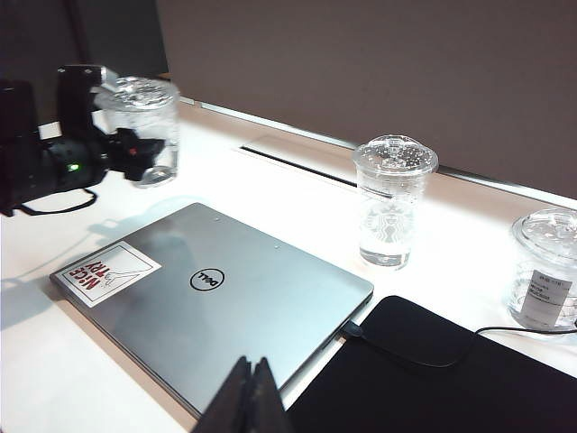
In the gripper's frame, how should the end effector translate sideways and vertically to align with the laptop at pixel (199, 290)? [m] 0.106 meters left / 0.242 meters down.
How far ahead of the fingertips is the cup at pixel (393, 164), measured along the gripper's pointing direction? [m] Approximately 0.359 meters.
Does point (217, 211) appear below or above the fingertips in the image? Above.
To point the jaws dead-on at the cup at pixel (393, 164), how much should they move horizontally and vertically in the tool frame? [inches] 4.4 inches right / 4.3 inches down.
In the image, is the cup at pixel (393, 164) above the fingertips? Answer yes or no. Yes.
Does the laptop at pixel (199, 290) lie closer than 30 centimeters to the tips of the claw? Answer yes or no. No.
